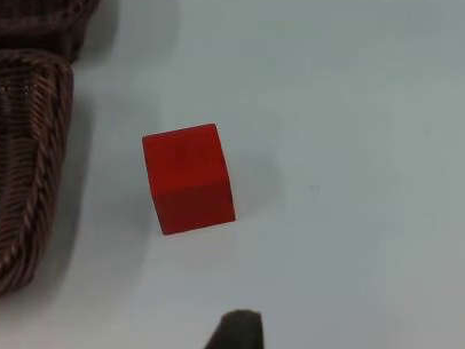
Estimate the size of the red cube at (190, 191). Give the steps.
Actual size ~ 6.6 cm
Edge pixels: (179, 130), (198, 227)
Size in pixels = sqrt((198 - 179)**2 + (227 - 130)**2) = 99 px
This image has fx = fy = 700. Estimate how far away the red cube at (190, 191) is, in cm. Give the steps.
Depth = focal length * actual size / size in pixels = 700 * 6.6 / 99 = 46.7 cm
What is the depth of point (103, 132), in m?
0.524
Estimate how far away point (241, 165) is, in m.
0.502
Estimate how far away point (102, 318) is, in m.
0.425
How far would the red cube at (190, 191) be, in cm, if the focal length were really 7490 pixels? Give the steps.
Depth = focal length * actual size / size in pixels = 7490 * 6.6 / 99 = 499.3 cm
